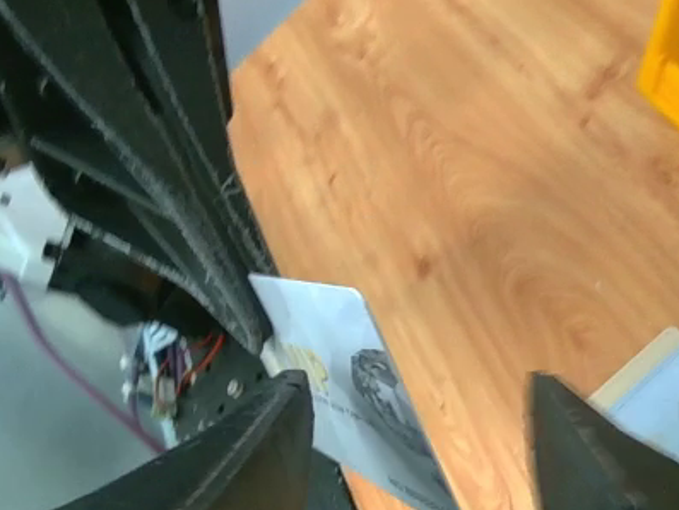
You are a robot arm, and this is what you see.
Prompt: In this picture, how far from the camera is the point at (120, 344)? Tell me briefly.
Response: From the lens, the point at (120, 344) is about 66.9 cm away.

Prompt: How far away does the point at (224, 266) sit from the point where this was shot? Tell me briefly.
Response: Along the camera's viewing axis, the point at (224, 266) is 17.6 cm out.

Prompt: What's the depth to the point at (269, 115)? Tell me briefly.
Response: The depth of the point at (269, 115) is 67.7 cm.

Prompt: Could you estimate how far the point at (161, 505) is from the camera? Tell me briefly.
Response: Relative to the camera, the point at (161, 505) sits at a depth of 8.0 cm.

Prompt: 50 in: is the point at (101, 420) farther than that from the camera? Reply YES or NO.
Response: NO

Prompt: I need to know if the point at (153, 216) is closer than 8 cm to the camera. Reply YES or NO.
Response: NO

